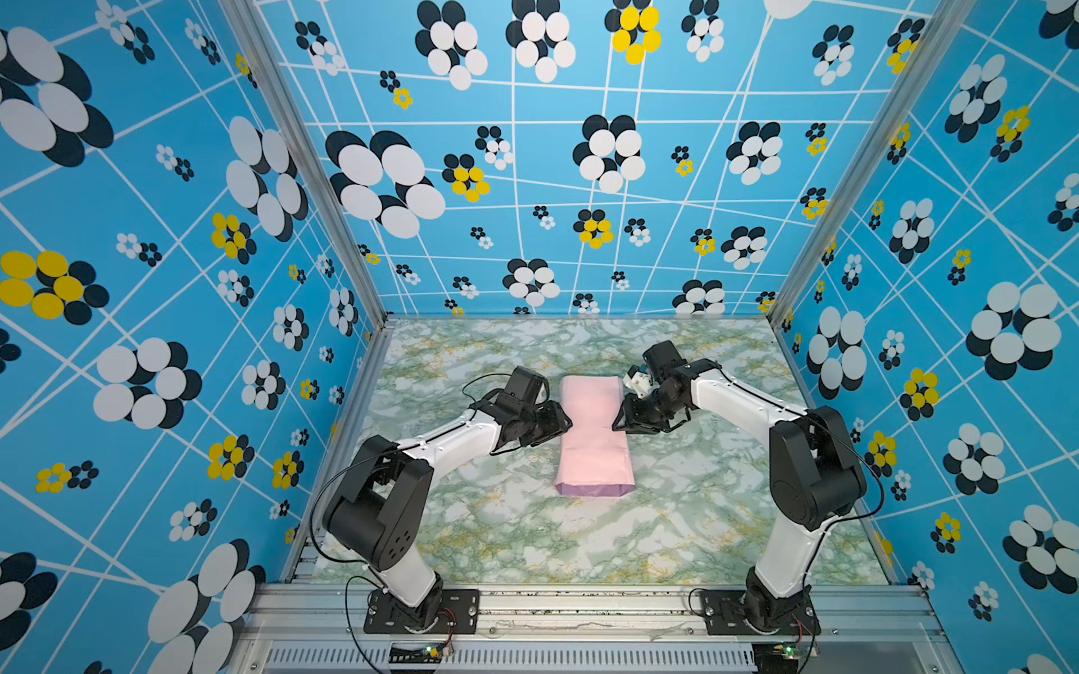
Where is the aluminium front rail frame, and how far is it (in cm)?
(524, 630), 74.0 cm
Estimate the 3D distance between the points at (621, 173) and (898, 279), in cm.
60.8
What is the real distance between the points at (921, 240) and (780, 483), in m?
0.611
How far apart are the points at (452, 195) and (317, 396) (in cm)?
57.0
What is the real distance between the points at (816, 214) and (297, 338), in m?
1.233
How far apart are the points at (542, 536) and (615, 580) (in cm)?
16.1
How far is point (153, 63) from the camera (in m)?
0.561
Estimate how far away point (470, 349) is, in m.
1.156
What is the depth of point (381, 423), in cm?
101.4
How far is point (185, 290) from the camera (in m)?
0.612
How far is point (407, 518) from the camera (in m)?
0.469
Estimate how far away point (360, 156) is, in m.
0.904
